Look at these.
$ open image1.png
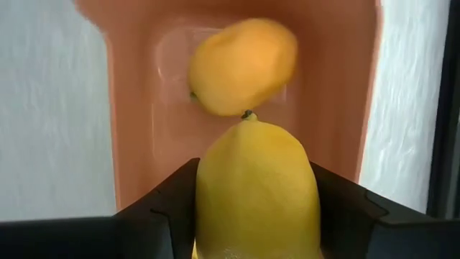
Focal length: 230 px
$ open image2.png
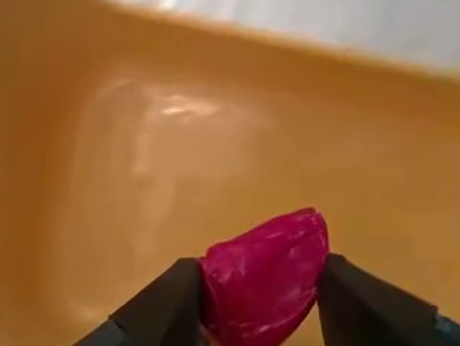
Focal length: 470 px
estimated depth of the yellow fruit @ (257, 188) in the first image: 73 mm
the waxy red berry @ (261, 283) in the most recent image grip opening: 29 mm
